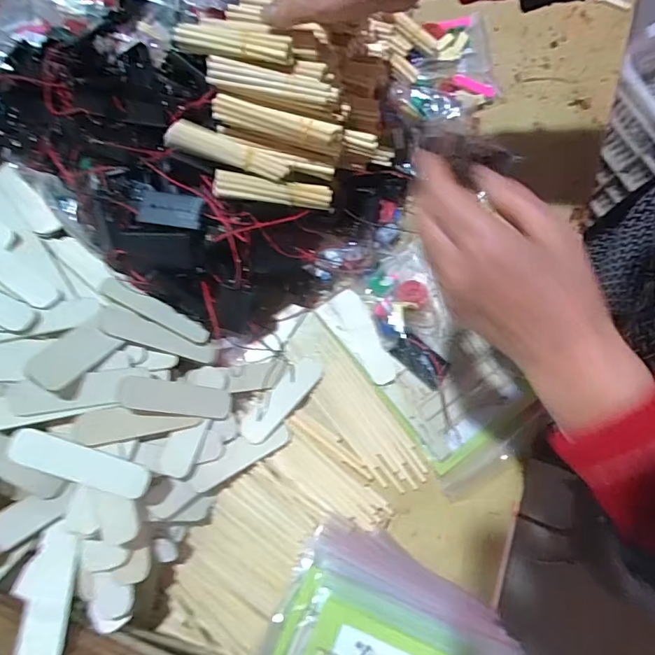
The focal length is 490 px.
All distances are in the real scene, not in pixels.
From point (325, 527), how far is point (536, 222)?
0.30 meters

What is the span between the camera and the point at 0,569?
370 millimetres

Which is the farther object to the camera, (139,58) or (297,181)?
(139,58)

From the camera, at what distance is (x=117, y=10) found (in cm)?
54.9

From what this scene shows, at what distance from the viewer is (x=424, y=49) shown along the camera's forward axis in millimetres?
557

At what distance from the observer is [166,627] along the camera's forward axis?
45.1 cm

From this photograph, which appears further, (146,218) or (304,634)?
(146,218)

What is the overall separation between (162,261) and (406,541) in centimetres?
35.1

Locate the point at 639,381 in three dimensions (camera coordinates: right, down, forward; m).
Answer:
(0.161, 0.028, 0.251)

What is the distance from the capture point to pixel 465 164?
0.54 metres

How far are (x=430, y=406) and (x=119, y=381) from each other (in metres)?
0.29

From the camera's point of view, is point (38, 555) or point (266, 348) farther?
point (266, 348)

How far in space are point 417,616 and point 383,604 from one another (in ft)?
0.09

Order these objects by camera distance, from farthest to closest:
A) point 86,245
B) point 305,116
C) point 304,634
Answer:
1. point 86,245
2. point 305,116
3. point 304,634

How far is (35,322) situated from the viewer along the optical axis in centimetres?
40.0

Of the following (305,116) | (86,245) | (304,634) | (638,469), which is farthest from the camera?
(86,245)

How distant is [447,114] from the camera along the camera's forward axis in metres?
0.54

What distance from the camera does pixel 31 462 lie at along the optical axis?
0.37 metres

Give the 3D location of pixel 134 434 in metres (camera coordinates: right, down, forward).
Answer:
(-0.164, 0.090, 0.412)

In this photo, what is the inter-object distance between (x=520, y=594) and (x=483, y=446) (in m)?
0.85

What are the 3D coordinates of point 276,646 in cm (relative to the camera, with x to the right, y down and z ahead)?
(-4.0, 25.2, 38.4)

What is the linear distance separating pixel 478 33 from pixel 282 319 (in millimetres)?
415

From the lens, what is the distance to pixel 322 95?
1.302 ft
